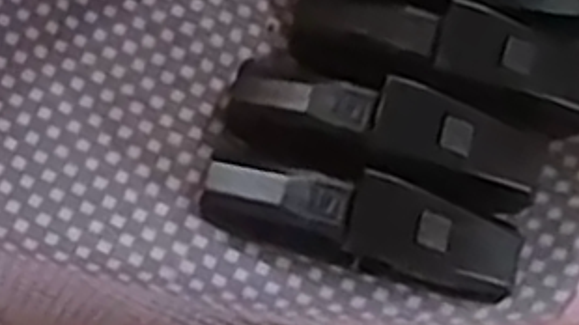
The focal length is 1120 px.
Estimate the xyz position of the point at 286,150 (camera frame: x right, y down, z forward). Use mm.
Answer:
(-1, -3, 264)

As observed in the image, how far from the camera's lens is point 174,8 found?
0.909 feet

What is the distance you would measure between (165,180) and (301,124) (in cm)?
3.6

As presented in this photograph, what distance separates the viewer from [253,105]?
0.264 metres

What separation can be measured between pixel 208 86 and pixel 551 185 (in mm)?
86

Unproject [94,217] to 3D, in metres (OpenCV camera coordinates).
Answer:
(-0.047, 0.013, 0.265)

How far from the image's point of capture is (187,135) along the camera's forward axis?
0.890 feet

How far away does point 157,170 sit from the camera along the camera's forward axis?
269mm

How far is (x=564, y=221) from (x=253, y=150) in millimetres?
76

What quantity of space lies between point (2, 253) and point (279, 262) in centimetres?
6.6

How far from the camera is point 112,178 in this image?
0.267 meters

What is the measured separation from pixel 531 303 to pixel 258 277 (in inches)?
2.53

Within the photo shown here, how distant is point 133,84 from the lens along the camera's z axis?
27.2 centimetres

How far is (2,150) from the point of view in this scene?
265mm

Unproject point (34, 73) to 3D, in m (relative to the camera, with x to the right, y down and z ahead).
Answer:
(-0.063, -0.022, 0.269)

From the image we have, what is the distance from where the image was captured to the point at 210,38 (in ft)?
0.908

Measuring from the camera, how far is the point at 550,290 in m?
0.274
